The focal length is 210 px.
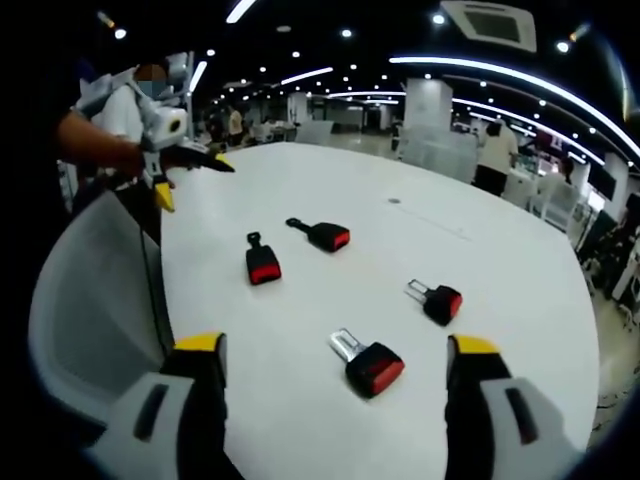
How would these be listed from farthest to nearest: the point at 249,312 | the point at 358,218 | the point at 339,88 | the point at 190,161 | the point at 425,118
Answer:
the point at 339,88 → the point at 425,118 → the point at 358,218 → the point at 190,161 → the point at 249,312

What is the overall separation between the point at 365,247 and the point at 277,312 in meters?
0.207

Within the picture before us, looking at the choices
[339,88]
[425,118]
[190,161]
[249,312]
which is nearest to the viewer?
[249,312]

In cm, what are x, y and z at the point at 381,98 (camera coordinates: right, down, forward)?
(159.6, -441.7, 511.3)

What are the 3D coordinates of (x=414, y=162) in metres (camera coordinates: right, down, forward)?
(0.566, -0.544, 1.237)

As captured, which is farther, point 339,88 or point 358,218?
point 339,88

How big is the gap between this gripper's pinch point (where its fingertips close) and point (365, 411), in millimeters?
114

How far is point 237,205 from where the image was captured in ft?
1.830

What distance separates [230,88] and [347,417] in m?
7.247

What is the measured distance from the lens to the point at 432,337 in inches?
9.04

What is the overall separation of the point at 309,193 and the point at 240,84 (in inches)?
265.97

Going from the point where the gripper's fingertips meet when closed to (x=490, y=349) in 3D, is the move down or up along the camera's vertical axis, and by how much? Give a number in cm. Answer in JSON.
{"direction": "up", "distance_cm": 2.0}

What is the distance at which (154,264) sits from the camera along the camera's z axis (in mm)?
324

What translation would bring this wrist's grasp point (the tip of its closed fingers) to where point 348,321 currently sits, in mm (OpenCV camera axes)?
(21, 36, 131)

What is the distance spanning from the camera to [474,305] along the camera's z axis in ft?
0.874

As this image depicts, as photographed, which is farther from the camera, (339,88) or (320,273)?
(339,88)

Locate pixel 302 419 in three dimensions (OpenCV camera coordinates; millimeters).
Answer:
(-25, 169, 152)

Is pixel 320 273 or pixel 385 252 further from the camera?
pixel 385 252

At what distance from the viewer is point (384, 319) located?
10.19 inches

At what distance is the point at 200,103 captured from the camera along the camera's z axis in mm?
4286

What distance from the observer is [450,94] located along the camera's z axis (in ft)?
13.269

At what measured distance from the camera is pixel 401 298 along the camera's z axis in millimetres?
288

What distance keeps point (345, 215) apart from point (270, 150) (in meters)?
1.220

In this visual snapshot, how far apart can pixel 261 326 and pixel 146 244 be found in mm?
334

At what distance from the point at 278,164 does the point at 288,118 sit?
6.186 metres

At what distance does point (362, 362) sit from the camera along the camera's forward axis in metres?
0.184

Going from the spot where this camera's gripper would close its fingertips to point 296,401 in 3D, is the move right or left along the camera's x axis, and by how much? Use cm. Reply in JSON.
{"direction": "left", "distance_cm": 3.6}
